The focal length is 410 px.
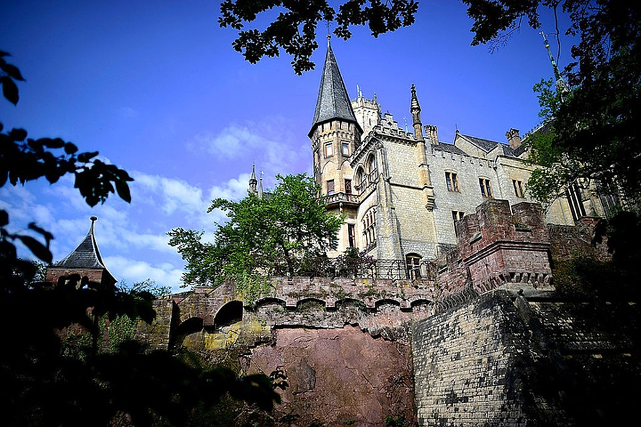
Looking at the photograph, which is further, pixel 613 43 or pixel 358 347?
pixel 358 347

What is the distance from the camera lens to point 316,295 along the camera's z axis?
16.8 metres

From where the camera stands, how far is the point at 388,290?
57.2 ft

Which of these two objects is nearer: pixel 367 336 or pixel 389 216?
pixel 367 336

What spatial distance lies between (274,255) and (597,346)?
56.2 ft

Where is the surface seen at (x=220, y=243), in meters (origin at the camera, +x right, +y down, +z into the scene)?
(-6.88, 2.08, 28.36)

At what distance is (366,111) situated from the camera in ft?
210

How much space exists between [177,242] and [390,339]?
1912 cm

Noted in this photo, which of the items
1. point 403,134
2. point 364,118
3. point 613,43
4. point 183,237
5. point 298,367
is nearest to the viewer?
point 613,43

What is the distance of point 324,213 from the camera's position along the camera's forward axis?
94.5ft

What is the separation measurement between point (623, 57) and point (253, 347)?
1416cm

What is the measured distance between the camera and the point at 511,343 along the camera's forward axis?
11.0 metres

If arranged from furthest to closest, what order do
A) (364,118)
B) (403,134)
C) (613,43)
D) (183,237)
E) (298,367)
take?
(364,118), (403,134), (183,237), (298,367), (613,43)

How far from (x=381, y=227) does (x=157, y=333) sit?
20309 millimetres

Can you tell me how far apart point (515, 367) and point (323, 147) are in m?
32.5

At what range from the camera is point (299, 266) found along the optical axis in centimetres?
2262

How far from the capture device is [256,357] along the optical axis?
15266mm

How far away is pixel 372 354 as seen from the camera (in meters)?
15.8

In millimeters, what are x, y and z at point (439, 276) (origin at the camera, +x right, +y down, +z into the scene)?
(4874, 2580, 16938)

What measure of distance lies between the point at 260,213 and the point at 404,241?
38.7ft

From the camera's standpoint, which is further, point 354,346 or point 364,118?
point 364,118

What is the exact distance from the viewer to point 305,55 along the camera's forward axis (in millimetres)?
6512

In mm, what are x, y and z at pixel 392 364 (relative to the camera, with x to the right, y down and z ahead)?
(2726, 5691, 15586)
